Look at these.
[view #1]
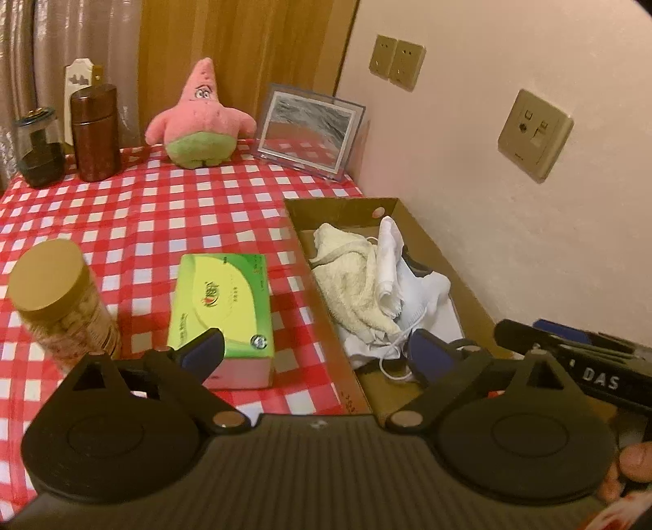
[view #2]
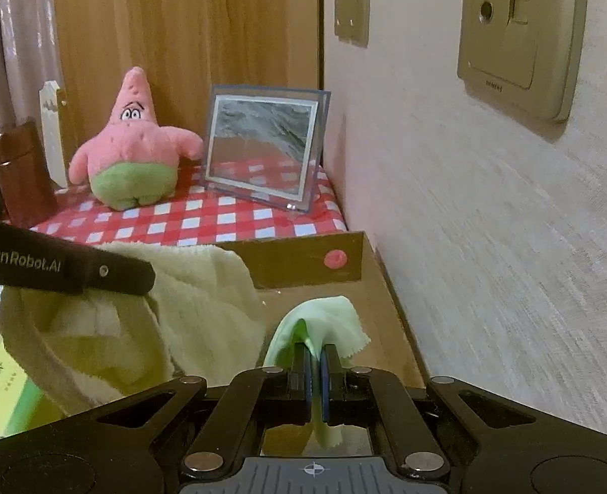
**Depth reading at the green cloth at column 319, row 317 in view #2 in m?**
0.143 m

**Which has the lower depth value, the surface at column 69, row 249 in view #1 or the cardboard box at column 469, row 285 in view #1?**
the surface at column 69, row 249 in view #1

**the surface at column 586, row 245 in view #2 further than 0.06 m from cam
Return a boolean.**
true

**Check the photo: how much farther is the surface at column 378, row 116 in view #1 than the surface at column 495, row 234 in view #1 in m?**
0.219 m

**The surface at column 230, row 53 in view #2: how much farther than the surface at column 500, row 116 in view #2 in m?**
0.456 m

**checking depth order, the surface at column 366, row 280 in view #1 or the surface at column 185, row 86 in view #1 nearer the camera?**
the surface at column 366, row 280 in view #1

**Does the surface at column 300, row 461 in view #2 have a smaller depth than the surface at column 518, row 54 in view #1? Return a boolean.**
true

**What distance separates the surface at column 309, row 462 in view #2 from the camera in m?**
0.060 m

